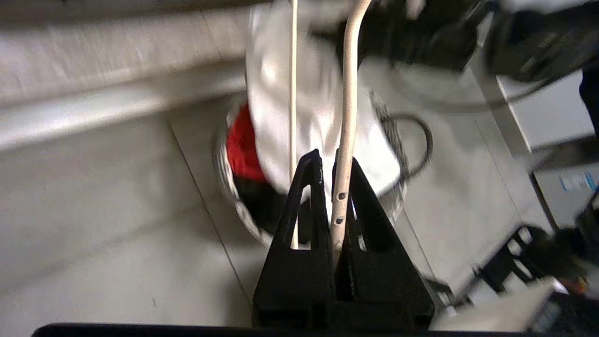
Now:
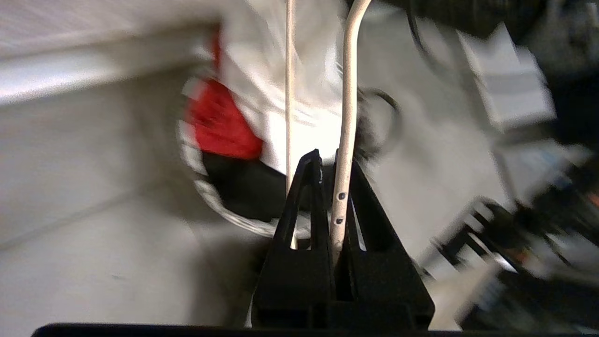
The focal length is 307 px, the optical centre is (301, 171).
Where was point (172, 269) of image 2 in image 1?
[204, 294]
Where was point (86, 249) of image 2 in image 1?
[125, 272]
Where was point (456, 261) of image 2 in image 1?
[501, 288]
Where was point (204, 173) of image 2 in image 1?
[236, 195]
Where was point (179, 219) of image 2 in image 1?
[212, 243]
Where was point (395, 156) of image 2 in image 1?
[427, 180]
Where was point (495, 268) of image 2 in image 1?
[550, 293]
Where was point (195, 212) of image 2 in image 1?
[227, 236]
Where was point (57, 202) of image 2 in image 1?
[101, 225]
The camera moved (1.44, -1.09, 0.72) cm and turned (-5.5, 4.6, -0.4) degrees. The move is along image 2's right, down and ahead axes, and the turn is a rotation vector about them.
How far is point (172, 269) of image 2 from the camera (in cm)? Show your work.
Match in image 1: (204, 294)
Lens distortion: small
With the camera's turn undone = (204, 294) rotated by (5.5, -4.6, 0.4) degrees = (179, 263)
Shift in x = 179 - 172 = 7 px, too small to triangulate
Depth: about 71.8 cm
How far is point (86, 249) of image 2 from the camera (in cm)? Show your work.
Match in image 1: (125, 272)
Lens distortion: small
With the camera's turn undone = (125, 272) rotated by (5.5, -4.6, 0.4) degrees = (95, 243)
Shift in x = 95 - 86 = 9 px, too small to triangulate
Depth: about 64.3 cm
